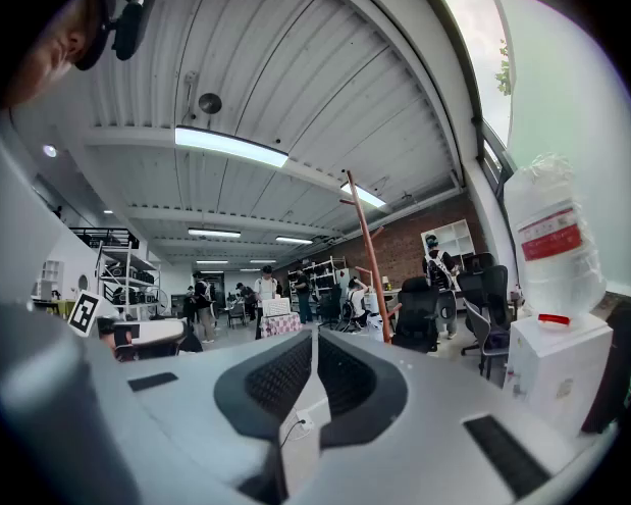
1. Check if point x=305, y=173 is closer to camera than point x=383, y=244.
Yes.
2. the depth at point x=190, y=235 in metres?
3.81 metres or so.
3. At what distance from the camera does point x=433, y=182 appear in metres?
2.76 metres.
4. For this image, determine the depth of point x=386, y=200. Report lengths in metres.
Its depth is about 3.49 metres.
